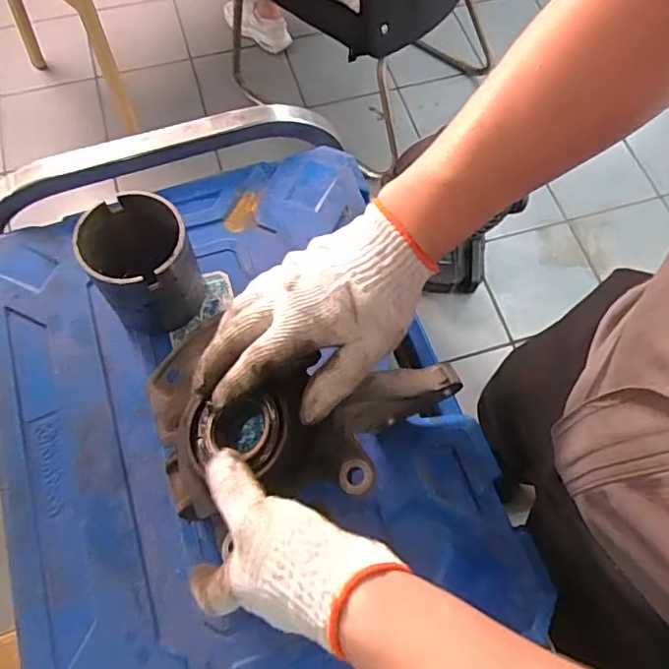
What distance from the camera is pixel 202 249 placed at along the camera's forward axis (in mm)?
561

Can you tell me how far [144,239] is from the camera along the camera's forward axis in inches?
18.49

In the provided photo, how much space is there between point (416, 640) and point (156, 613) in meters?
0.26

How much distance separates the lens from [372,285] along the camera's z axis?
34.4 cm

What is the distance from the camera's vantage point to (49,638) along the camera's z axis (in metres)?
0.43

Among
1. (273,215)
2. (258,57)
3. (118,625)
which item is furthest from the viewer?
(258,57)

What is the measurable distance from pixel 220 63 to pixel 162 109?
330 millimetres

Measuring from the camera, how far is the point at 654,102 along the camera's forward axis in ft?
1.03

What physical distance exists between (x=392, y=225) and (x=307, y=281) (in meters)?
0.07

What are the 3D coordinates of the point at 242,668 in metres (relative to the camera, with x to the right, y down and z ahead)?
(-0.068, 0.248, 0.409)

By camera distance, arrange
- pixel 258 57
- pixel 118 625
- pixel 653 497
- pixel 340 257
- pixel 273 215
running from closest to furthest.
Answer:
pixel 653 497, pixel 340 257, pixel 118 625, pixel 273 215, pixel 258 57

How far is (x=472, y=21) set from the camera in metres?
1.74

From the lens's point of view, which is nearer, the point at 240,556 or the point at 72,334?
the point at 240,556

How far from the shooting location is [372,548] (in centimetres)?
29.8

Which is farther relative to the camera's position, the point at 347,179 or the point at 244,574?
the point at 347,179

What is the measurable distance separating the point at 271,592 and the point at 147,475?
220 mm

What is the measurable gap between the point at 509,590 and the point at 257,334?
0.922 ft

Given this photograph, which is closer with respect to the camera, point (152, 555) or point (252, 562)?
point (252, 562)

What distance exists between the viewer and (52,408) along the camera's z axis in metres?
0.49

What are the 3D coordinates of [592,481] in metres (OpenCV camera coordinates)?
(0.146, 0.083, 0.311)

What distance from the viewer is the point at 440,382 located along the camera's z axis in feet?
1.47

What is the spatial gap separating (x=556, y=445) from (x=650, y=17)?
24.7 cm

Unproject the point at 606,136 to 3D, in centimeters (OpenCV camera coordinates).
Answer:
(16.2, -11.8, 32.9)
